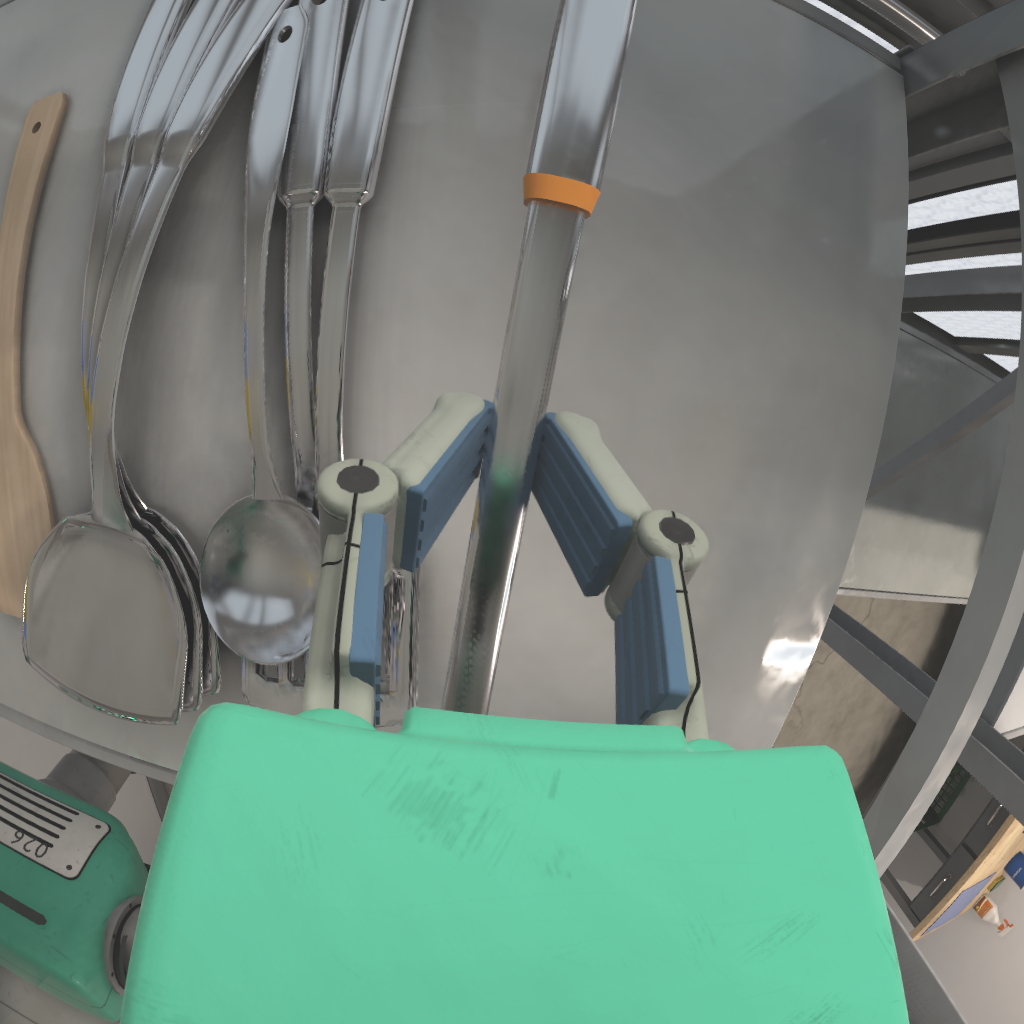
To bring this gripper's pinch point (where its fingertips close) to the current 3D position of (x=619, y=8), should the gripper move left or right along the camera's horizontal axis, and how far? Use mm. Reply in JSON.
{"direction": "right", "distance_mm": 30}

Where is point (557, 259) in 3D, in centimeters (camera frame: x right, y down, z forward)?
(1.1, -6.1, 11.6)

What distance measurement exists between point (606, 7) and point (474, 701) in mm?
203

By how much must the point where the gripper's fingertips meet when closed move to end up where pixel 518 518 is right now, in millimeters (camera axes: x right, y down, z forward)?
(2, 14, 4)

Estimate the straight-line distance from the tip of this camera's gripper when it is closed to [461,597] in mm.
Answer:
38

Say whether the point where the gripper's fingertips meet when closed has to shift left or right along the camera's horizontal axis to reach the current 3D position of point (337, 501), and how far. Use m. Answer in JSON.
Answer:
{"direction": "left", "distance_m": 0.029}

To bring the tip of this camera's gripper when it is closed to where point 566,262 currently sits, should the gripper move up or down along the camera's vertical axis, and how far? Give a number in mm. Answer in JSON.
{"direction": "up", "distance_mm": 49}

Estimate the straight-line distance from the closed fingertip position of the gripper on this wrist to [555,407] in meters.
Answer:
0.093

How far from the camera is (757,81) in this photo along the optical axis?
173mm

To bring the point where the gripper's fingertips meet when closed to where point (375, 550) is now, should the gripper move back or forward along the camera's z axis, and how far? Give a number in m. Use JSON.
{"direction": "back", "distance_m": 0.047}

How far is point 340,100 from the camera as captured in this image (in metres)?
0.156

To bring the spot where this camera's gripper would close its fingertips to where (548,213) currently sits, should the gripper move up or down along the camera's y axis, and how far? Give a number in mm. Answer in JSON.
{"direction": "up", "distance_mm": 61}

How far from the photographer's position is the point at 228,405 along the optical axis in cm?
19.9

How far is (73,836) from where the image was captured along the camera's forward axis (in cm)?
35.3

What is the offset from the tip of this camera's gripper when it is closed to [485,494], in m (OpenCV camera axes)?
(-0.006, 0.008, 0.002)

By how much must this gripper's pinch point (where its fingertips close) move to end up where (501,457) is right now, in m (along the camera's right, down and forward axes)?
(-0.002, -0.001, -0.001)

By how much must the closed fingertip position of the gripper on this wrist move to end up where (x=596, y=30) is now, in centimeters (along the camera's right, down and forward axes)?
(2.3, -11.7, -3.0)

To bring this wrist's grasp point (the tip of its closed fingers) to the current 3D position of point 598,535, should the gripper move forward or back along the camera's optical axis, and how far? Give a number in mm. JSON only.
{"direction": "back", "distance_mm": 21}
